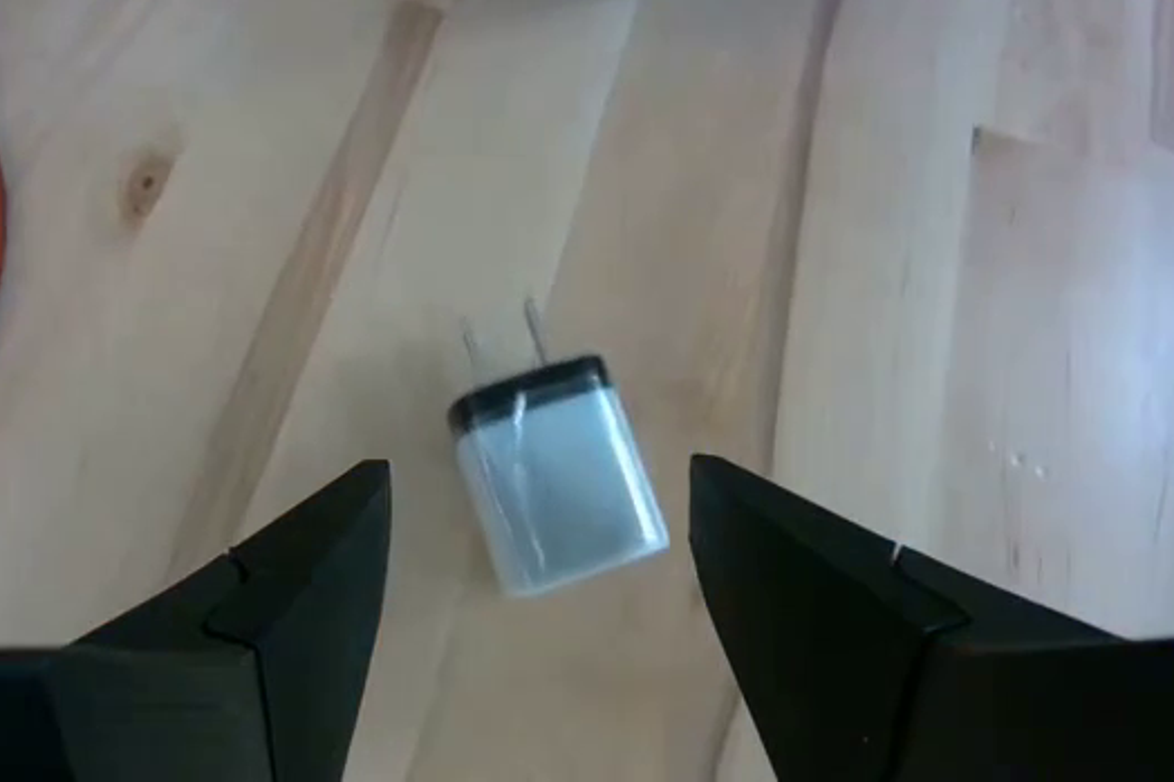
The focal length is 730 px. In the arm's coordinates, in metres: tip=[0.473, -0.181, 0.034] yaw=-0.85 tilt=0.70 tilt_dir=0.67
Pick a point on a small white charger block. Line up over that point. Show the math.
Small white charger block: pixel (554, 496)
Going straight down, the gripper lands at: (547, 511)
Error right in the image ≈ 0.001 m
Error up in the image ≈ 0.002 m
Image right, in the arm's axes = (cos(yaw), sin(yaw)) = (cos(-0.85), sin(-0.85)) = (0.660, -0.751)
Image up, in the arm's axes = (-sin(yaw), cos(yaw)) = (0.751, 0.660)
Move = error right · image right + error up · image up = 0.001 · (0.660, -0.751) + 0.002 · (0.751, 0.660) = (0.002, 0.001) m
Target = tip + move = (0.473, -0.181) + (0.002, 0.001) = (0.475, -0.180) m
Length of the move = √(0.002² + 0.001²) = 0.002 m
Lined up already (within 0.02 m)? 0.002 < 0.02, so yes
